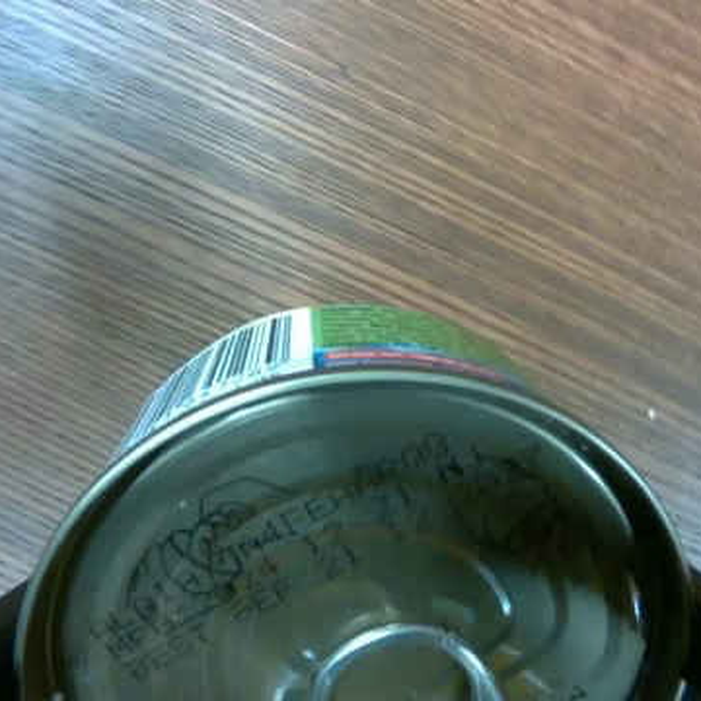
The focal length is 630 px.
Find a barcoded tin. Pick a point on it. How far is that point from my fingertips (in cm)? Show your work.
Where the fingertips would meet: pixel (365, 575), depth ≈ 9.5 cm
Barcoded tin: pixel (359, 532), depth ≈ 7.2 cm
Forward = object depth − fingertip depth = 7.2 − 9.5 = -2.3 cm
Right of the fingertips ≈ 0.0 cm
Down from the fingertips ≈ -1.3 cm
Total distance = √(forward² + right² + down²) = √((-2.3)² + 0.0² + (-1.3)²) = 2.6 cm
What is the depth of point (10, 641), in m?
0.069
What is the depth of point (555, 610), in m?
0.076
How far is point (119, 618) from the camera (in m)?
0.071
